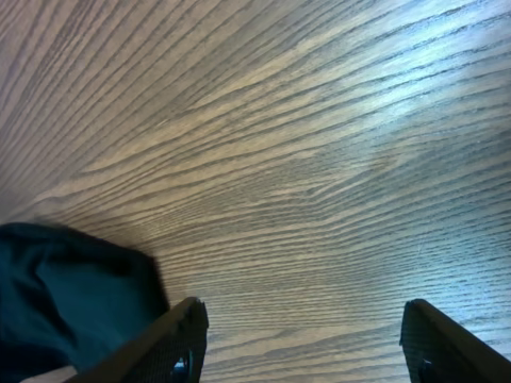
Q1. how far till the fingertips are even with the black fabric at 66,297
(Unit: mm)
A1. 162 mm

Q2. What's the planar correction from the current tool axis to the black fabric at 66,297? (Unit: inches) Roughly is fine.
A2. left: 8 in, down: 6 in

